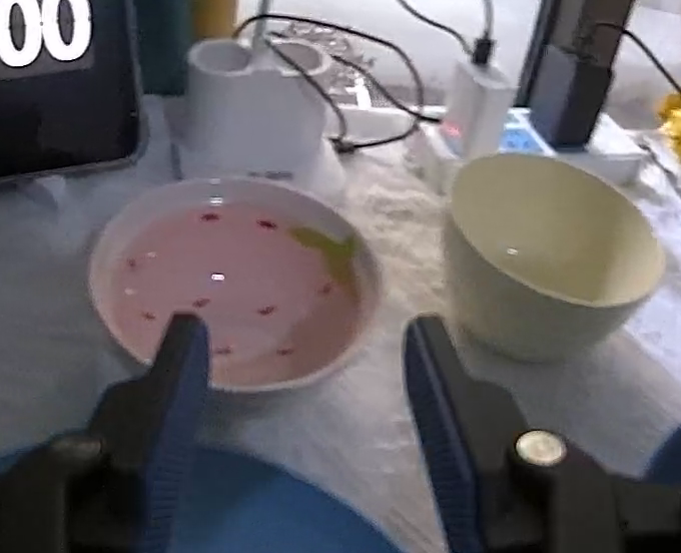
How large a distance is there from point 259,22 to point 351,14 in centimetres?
152.3

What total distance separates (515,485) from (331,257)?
0.684 feet

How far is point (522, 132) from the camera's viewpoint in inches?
16.78

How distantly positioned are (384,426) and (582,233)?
0.161 metres

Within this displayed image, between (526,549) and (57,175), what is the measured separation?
32.9 cm

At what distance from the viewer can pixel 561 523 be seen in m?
0.067

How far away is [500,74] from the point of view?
364mm

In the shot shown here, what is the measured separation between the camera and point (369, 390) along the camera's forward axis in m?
0.280

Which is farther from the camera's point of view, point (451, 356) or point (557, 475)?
point (451, 356)

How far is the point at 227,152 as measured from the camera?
361 millimetres

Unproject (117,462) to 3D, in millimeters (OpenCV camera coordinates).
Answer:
(-30, 26, 78)

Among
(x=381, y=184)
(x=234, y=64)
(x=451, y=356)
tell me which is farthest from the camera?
(x=381, y=184)

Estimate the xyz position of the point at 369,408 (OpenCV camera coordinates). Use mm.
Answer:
(13, 59, 273)

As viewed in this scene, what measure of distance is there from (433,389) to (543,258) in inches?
10.59

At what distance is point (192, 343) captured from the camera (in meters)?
0.109

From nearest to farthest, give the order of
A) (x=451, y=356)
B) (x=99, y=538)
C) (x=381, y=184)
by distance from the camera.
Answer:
(x=99, y=538) → (x=451, y=356) → (x=381, y=184)

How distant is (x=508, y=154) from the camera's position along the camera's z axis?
1.066ft

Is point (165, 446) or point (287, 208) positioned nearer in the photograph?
point (165, 446)

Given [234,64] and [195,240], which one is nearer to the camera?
[195,240]

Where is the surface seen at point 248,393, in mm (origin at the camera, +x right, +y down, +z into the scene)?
(-30, 40, 203)

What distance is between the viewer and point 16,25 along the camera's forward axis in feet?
0.952

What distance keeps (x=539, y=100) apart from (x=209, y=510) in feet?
1.168

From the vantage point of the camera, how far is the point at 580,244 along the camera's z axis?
1.095 ft
